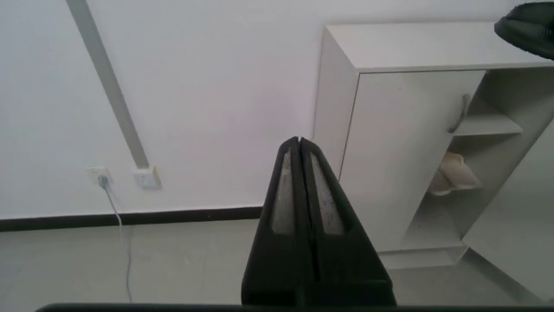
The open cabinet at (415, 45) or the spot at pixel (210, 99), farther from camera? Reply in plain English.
The farther one is the spot at pixel (210, 99).
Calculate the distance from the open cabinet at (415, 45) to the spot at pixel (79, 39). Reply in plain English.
Around 72.2 cm, point to point.
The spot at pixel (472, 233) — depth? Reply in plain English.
That's 83.7 cm.
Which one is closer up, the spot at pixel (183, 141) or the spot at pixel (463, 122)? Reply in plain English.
The spot at pixel (463, 122).
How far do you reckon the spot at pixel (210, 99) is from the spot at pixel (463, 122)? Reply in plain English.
64.3 cm
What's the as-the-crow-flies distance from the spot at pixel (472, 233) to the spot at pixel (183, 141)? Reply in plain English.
Just about 90.2 cm.
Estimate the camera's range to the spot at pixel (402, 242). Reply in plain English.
Looks like 89.0 cm.
